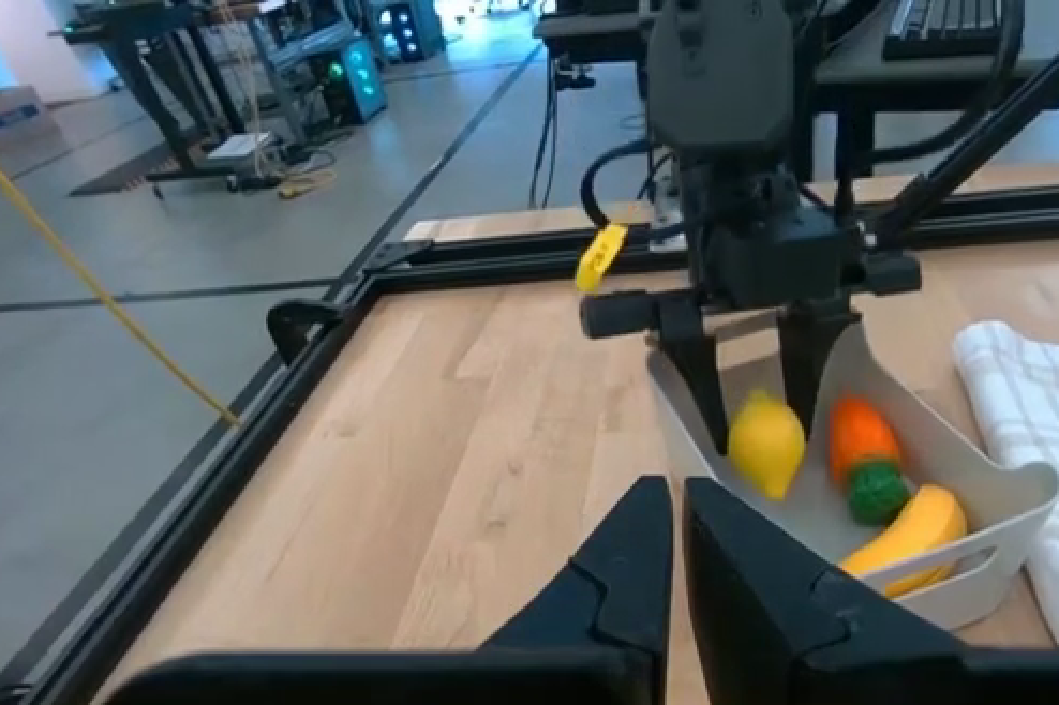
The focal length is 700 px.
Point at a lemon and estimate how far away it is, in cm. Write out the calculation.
Location: (766, 448)
Edges: (748, 480), (786, 405)
Size in the image = sqrt((786 - 748)**2 + (480 - 405)**2) = 84 px
Real size ~ 4.6 cm
Distance from the camera = focal length * real size / size in the image = 700 * 4.6 / 84 = 38.3 cm
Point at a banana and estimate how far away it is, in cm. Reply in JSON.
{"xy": [927, 526], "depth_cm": 33.6}
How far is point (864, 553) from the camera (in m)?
0.331
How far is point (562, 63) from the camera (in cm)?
110.3
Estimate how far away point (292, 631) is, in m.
0.388
